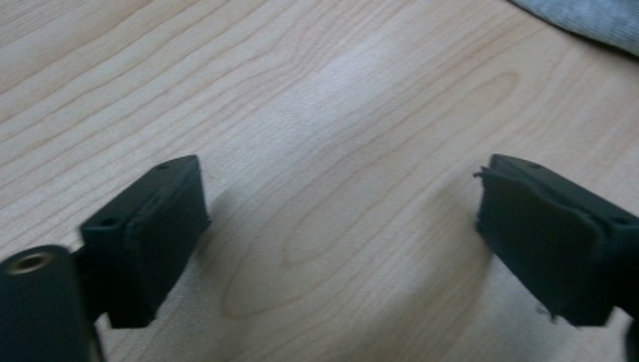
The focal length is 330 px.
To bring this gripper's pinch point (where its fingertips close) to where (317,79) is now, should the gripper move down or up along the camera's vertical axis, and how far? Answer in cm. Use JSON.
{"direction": "up", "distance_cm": 3.9}

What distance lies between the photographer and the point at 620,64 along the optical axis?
11.9cm

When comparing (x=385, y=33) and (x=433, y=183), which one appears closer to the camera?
(x=433, y=183)

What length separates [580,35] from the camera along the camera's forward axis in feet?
0.408

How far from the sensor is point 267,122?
0.366 feet

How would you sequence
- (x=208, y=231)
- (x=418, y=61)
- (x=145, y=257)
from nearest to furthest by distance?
(x=145, y=257) → (x=208, y=231) → (x=418, y=61)

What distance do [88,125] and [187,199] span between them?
63 mm

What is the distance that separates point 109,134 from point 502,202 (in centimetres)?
12.2

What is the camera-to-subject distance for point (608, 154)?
4.22 inches

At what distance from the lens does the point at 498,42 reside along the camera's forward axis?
4.84 inches

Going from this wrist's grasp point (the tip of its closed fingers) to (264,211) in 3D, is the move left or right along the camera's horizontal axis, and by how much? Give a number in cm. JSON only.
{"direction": "left", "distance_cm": 2.7}

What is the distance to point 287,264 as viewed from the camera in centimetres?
9.6

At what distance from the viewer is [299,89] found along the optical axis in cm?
11.6

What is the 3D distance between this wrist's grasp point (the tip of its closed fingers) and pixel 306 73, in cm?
4.4

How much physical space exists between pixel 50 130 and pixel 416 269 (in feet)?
0.423

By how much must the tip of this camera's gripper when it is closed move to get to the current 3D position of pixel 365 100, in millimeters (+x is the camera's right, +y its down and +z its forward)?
(6, -30, 3)

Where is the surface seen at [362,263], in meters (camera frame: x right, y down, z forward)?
(0.013, 0.024, 0.096)

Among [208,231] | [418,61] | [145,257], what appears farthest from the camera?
[418,61]

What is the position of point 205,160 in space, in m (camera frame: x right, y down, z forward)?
(-0.037, -0.007, 0.107)

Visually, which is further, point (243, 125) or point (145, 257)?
point (243, 125)

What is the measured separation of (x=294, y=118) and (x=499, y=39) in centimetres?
8.4

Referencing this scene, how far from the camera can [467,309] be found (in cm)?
9.2

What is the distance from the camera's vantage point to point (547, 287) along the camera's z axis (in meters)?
0.067

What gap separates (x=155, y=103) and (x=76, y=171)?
34 mm

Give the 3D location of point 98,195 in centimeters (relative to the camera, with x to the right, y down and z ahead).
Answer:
(-7.0, 0.4, 10.3)

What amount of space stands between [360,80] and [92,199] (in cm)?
9.7
